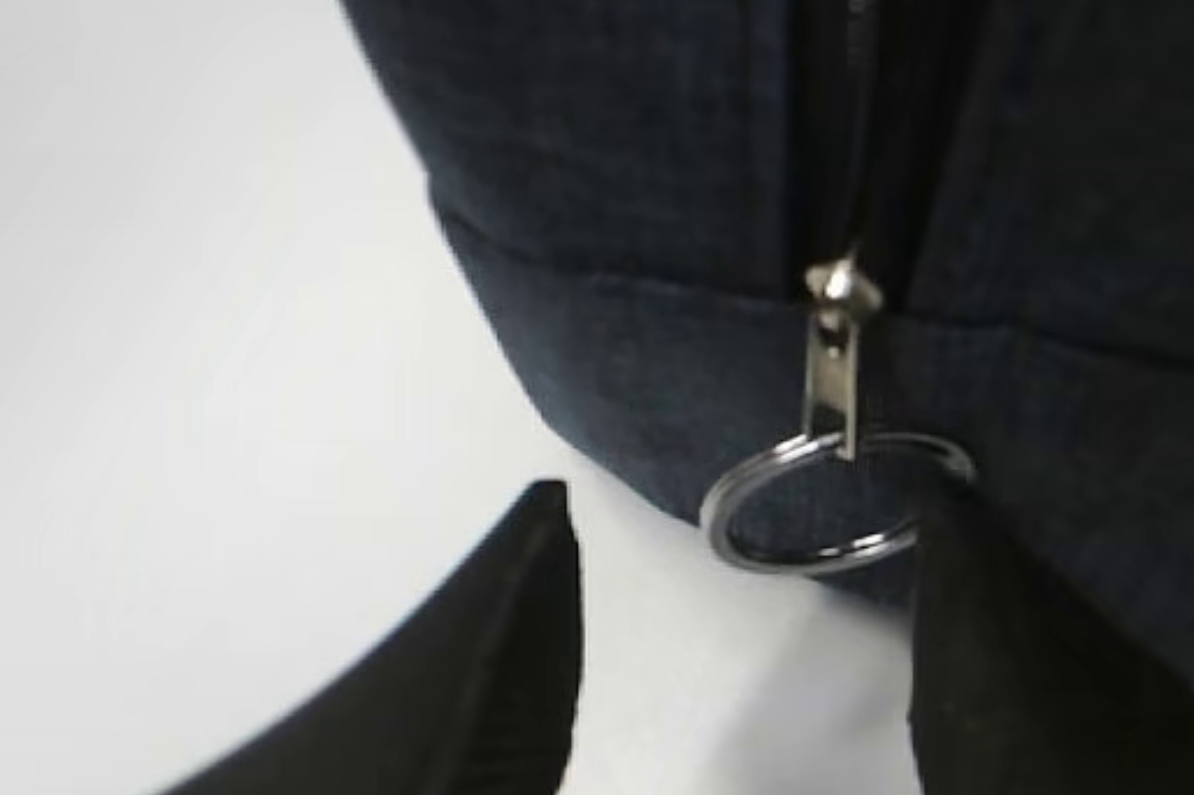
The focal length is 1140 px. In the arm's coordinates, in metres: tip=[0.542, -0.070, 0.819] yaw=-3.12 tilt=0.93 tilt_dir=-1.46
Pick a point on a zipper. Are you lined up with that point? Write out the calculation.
Zipper: at (886, 77)
Going straight down, the gripper lands at: (786, 688)
Gap right in the picture ≈ 0.017 m
Gap up in the picture ≈ 0.020 m
Picture right, in the arm's axes = (cos(yaw), sin(yaw)) = (cos(-3.12), sin(-3.12)) = (-1.000, -0.022)
Picture up, in the arm's axes = (-sin(yaw), cos(yaw)) = (0.022, -1.000)
Move = gap right × picture right + gap up × picture up = 0.017 × (-1.000, -0.022) + 0.020 × (0.022, -1.000) = (-0.017, -0.020) m
Target = tip + move = (0.542, -0.070) + (-0.017, -0.020) = (0.525, -0.090) m
Distance to move = √((-0.017)² + (-0.020)²) = 0.026 m
Lined up (within 0.02 m)? 0.026 ≥ 0.02, so no
